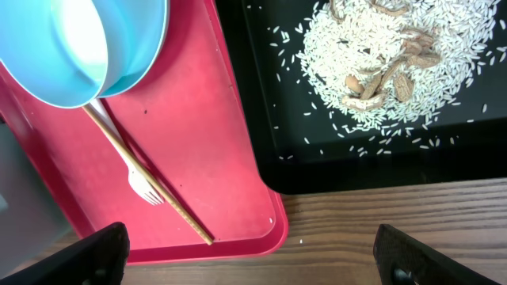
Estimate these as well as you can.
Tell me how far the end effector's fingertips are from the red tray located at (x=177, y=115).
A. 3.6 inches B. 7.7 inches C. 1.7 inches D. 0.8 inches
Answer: B
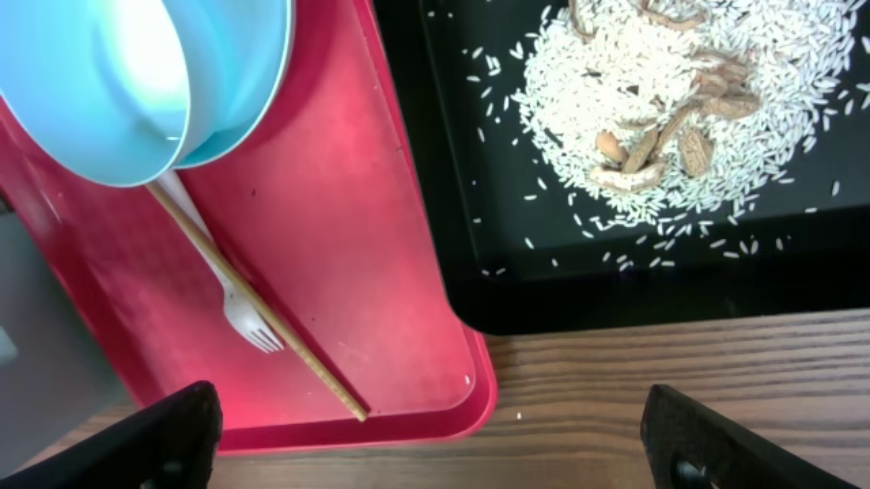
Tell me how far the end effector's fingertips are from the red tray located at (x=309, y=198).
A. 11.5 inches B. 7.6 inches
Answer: B
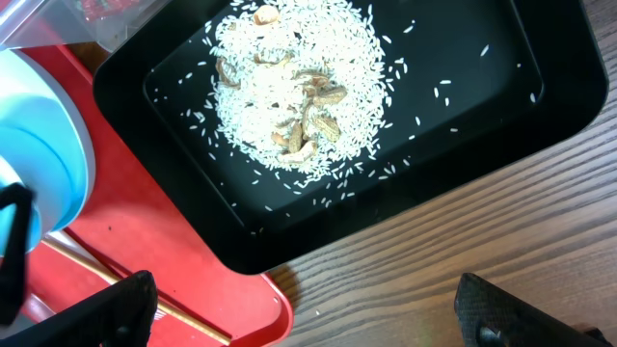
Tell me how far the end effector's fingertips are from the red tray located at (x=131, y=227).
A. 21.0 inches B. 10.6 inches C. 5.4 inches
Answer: B
